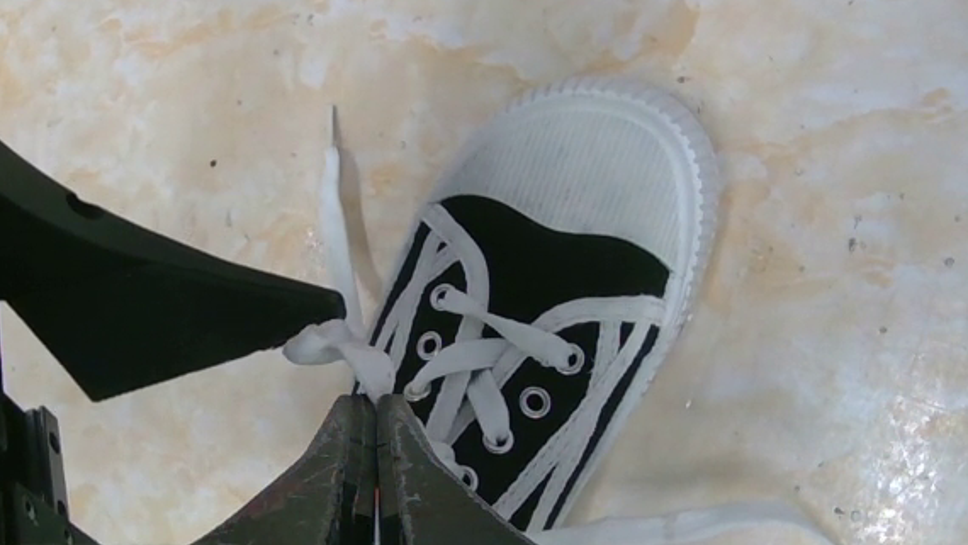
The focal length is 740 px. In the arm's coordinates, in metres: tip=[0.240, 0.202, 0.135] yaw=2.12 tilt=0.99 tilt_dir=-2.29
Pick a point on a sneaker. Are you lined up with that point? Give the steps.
Sneaker: at (556, 252)
Going straight down, the gripper lands at: (471, 392)
Offset right in the image ≈ 0.021 m
Offset up in the image ≈ 0.041 m
Image right, in the arm's axes = (cos(yaw), sin(yaw)) = (cos(2.12), sin(2.12)) = (-0.522, 0.853)
Image up, in the arm's axes = (-sin(yaw), cos(yaw)) = (-0.853, -0.522)
Move = offset right × image right + offset up × image up = 0.021 × (-0.522, 0.853) + 0.041 × (-0.853, -0.522) = (-0.046, -0.003) m
Target = tip + move = (0.240, 0.202) + (-0.046, -0.003) = (0.194, 0.199) m
Distance to move = √((-0.046)² + (-0.003)²) = 0.046 m
Lined up (within 0.02 m)? 0.046 ≥ 0.02, so no
